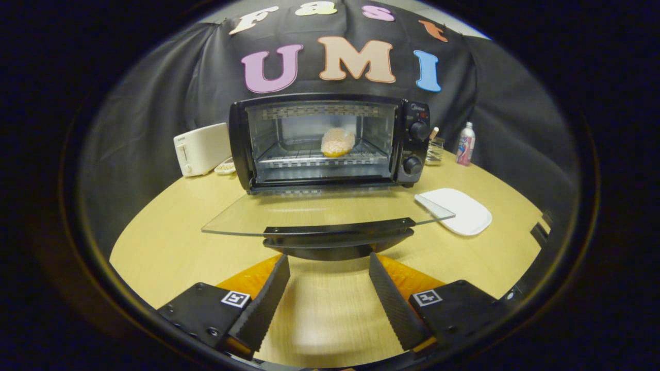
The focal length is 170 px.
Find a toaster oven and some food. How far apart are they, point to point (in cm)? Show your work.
Toaster oven: pixel (282, 125), depth: about 39.5 cm
Food: pixel (337, 142), depth: about 26.6 cm
Offset across the image: about 17.5 cm
Depth offset = 39.5 - 26.6 = 12.9 cm
Distance = sqrt(offset across the image^2 + depth offset^2) = sqrt(17.5^2 + 12.9^2) = 21.7 cm
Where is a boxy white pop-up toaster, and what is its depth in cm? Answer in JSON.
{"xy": [202, 148], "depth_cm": 37.6}
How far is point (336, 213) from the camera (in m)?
0.269
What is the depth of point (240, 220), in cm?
24.2
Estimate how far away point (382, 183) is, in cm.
30.7
